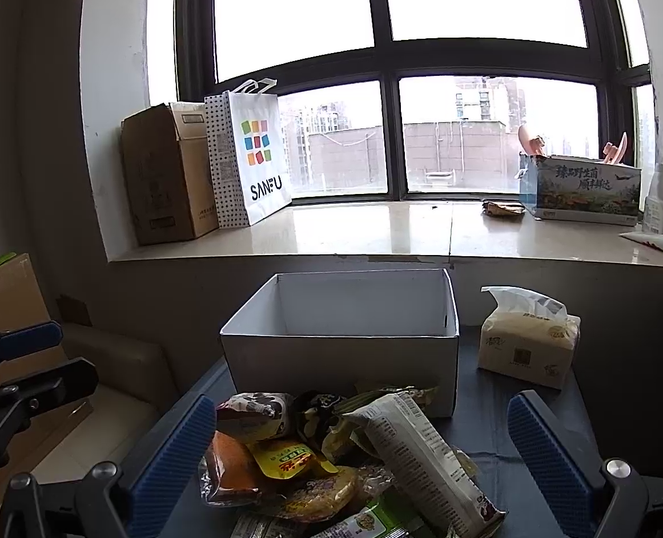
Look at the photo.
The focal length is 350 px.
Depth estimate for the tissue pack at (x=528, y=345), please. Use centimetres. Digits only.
40.2
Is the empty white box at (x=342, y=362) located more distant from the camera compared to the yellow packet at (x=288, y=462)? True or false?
True.
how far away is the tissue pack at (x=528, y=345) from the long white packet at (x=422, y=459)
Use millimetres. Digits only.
242
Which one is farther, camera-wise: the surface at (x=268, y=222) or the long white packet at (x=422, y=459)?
surface at (x=268, y=222)
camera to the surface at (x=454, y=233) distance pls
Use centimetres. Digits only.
69.1
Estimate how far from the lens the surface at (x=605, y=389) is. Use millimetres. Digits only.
516
